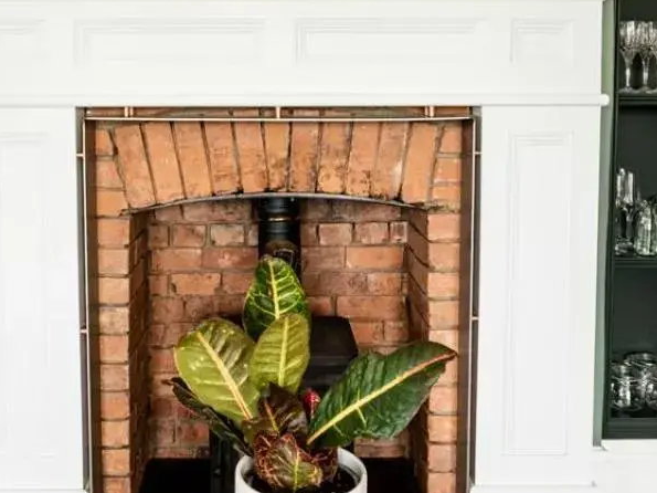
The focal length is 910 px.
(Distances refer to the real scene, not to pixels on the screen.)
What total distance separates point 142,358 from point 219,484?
1.52 ft

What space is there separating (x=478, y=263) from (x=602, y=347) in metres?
0.45

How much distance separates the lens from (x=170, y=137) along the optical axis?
7.95 feet

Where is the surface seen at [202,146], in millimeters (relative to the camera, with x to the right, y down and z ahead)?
(-344, -275, 2435)

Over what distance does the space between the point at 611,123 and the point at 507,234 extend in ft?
1.39

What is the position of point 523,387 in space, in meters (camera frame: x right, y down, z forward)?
(0.52, 0.37, 2.56)

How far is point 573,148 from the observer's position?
96.4 inches

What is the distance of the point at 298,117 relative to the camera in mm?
2404

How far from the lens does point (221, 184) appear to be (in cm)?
246

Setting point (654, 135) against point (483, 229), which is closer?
point (483, 229)

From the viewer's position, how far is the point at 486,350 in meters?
2.53

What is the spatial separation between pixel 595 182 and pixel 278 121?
2.85 feet

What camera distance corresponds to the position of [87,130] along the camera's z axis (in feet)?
7.86

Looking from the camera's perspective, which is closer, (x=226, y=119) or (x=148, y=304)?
(x=226, y=119)

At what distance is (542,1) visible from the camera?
2335 mm

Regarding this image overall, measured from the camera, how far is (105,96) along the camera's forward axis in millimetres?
2320

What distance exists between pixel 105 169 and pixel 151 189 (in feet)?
0.45

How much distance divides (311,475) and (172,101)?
1.43 m

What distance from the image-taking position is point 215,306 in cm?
288

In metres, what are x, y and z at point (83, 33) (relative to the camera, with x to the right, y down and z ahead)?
(-0.64, -0.56, 2.29)
